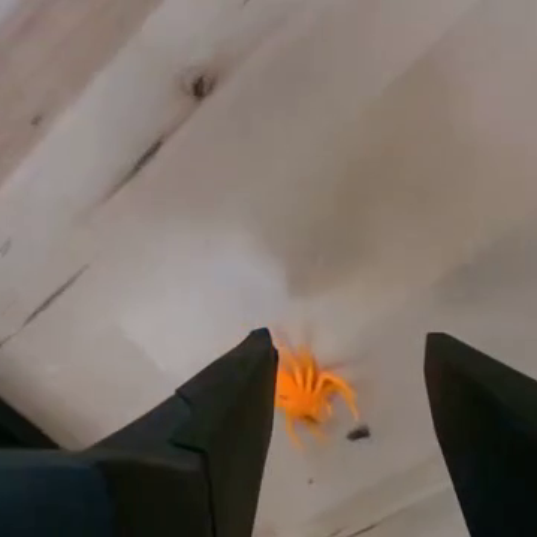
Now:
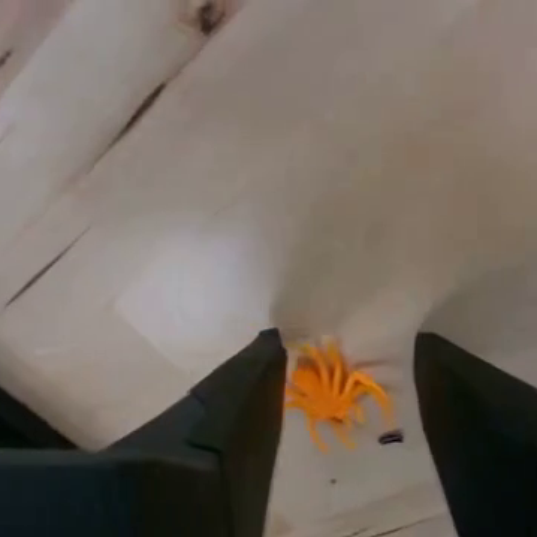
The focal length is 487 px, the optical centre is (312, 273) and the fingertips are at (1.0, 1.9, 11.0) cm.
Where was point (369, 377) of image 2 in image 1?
[337, 376]
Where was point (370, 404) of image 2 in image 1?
[338, 402]
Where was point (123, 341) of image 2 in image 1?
[122, 355]
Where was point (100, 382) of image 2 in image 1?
[99, 393]
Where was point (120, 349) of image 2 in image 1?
[119, 362]
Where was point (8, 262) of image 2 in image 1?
[27, 286]
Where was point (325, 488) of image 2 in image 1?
[303, 488]
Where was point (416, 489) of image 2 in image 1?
[382, 484]
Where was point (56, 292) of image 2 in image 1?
[67, 312]
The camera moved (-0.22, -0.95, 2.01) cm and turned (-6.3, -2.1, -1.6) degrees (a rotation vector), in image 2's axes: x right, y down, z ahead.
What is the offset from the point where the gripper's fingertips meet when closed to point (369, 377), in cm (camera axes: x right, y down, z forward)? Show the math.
Same point in image 1: (337, 376)
Lens distortion: small
With the camera's turn undone = (337, 376) rotated by (6.3, 2.1, 1.6) degrees = (352, 322)
Shift in y = 322 − 377 = -55 px
Pixels from centre = 322 − 273 = 49 px
Depth = (focal length × move down − pixels from centre × move ahead) / shift = (487 × (-0.95) − 49 × 2.01) / (-55) = (-462.65 − 98.49) / (-55) = -561.14 / (-55) = 10.2 cm
Right of the camera = (x − centre x) × depth / focal length = (369 − 312) × 10.2 / 487 = 1.2 cm
Down from the camera = (y − centre y) × depth / focal length = (377 − 273) × 10.2 / 487 = 2.2 cm
Offset = (right, down, depth) − fingertips = (1.2, 2.2, 10.2) − (1.0, 1.9, 11.0) = (0.2, 0.3, -0.8) cm
Between the fingers? yes
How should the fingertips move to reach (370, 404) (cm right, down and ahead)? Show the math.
Same point in image 1: (338, 402)
Lens distortion: small
With the camera's turn undone = (338, 402) rotated by (6.3, 2.1, 1.6) degrees = (352, 347)
Shift in y = 347 − 404 = -57 px
Pixels from centre = 347 − 273 = 74 px
Depth = (focal length × move down − pixels from centre × move ahead) / shift = (487 × (-0.95) − 74 × 2.01) / (-57) = (-462.65 − 148.74) / (-57) = -611.39 / (-57) = 10.7 cm
Right of the camera = (x − centre x) × depth / focal length = (370 − 312) × 10.7 / 487 = 1.3 cm
Down from the camera = (y − centre y) × depth / focal length = (404 − 273) × 10.7 / 487 = 2.9 cm
Offset = (right, down, depth) − fingertips = (1.3, 2.9, 10.7) − (1.0, 1.9, 11.0) = (0.3, 1.0, -0.3) cm
Between the fingers? yes
